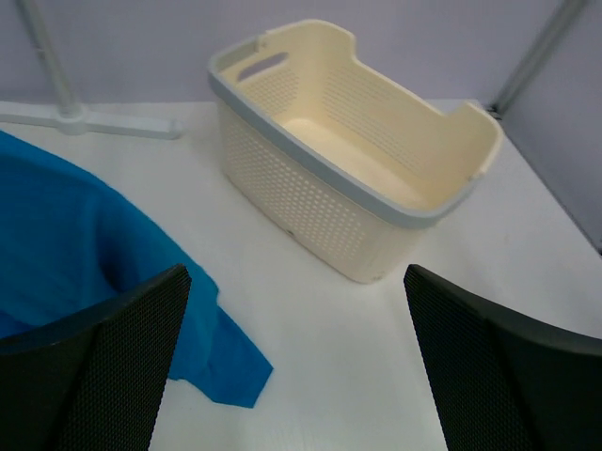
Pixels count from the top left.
At what distance from the camera does the surface at <480, 275> appear?
23.4 in

Does the surface at <113, 139> or the surface at <449, 409> sit farther from the camera?
the surface at <113, 139>

the camera and the surface at <442, 186> more than 50 in apart?
no

In three-dimensional space, how far apart are the surface at <442, 186> and the surface at <383, 278>?
7.6 in

How far away does the surface at <112, 172> sit from the point where this was shot?
23.4 in

Measure the surface at <112, 172> to the surface at <480, 275>, straight line.
24.6 in

Quick one: depth of the surface at <173, 48>?
24.7 in

